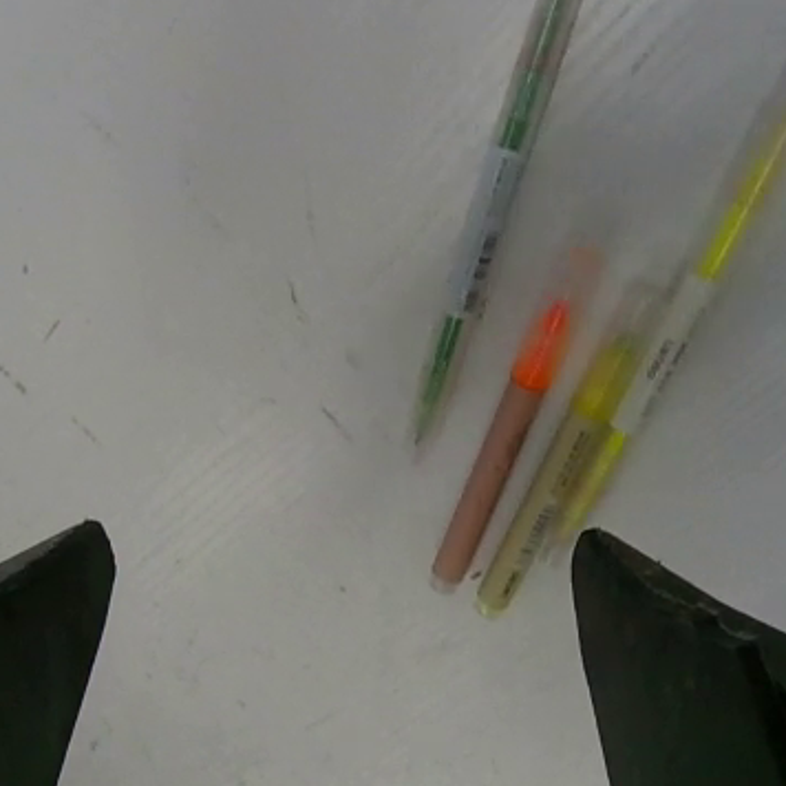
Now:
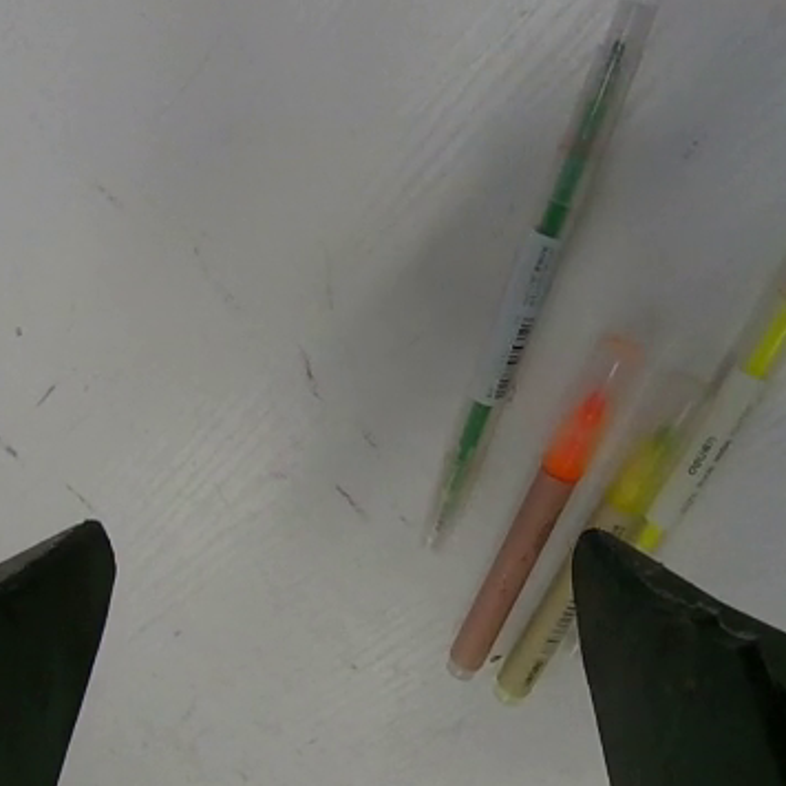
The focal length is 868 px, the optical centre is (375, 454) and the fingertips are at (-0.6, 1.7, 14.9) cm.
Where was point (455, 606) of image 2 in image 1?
[436, 521]
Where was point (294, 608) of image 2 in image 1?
[286, 531]
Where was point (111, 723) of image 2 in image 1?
[117, 655]
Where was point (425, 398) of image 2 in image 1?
[401, 315]
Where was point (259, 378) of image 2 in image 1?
[248, 305]
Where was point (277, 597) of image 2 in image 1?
[269, 521]
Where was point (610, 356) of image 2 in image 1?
[571, 265]
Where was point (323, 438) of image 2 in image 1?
[308, 360]
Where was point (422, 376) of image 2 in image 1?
[397, 293]
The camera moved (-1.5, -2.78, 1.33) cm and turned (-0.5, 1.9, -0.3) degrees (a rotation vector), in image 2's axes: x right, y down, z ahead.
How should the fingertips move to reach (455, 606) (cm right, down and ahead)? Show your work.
In image 1: (436, 521)
Lens distortion: small
Corrected for the turn = (436, 521) rotated by (0.5, -1.9, 0.3) degrees = (407, 514)
Shift in y = 514 - 606 = -92 px
Pixels from centre = 514 - 454 = 60 px
Depth = (focal length * move down - pixels from centre * move ahead) / shift = (868 * (-2.78) - 60 * 1.33) / (-92) = (-2413.04 - 79.8) / (-92) = -2492.84 / (-92) = 27.1 cm
Right of the camera = (x - centre x) * depth / focal length = (455 - 375) * 27.1 / 868 = 2.5 cm
Down from the camera = (y - centre y) * depth / focal length = (606 - 454) * 27.1 / 868 = 4.7 cm
Offset = (right, down, depth) - fingertips = (2.5, 4.7, 27.1) - (-0.6, 1.7, 14.9) = (3.1, 3.0, 12.2) cm
Would closing now pinch that exact spot? no
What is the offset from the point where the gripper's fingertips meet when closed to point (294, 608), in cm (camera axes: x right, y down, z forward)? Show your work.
In image 1: (286, 531)
Lens distortion: small
Corrected for the turn = (286, 531) rotated by (0.5, -1.9, 0.3) degrees = (256, 523)
Shift in y = 523 - 608 = -85 px
Pixels from centre = 523 - 454 = 69 px
Depth = (focal length * move down - pixels from centre * move ahead) / shift = (868 * (-2.78) - 69 * 1.33) / (-85) = (-2413.04 - 91.77) / (-85) = -2504.81 / (-85) = 29.5 cm
Right of the camera = (x - centre x) * depth / focal length = (294 - 375) * 29.5 / 868 = -2.8 cm
Down from the camera = (y - centre y) * depth / focal length = (608 - 454) * 29.5 / 868 = 5.2 cm
Offset = (right, down, depth) - fingertips = (-2.8, 5.2, 29.5) - (-0.6, 1.7, 14.9) = (-2.2, 3.5, 14.6) cm
Would closing now pinch that exact spot? no
